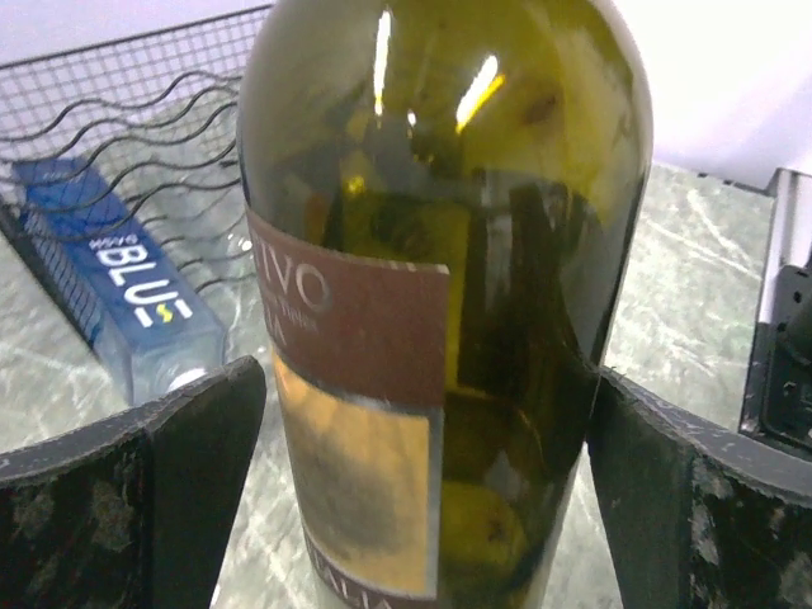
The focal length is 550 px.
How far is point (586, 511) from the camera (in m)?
0.348
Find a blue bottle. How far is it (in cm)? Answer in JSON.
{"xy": [154, 333], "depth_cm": 33.3}
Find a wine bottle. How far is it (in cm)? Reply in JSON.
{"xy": [445, 123], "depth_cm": 7.6}
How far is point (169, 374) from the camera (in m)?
0.332
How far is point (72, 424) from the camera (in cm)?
37.7
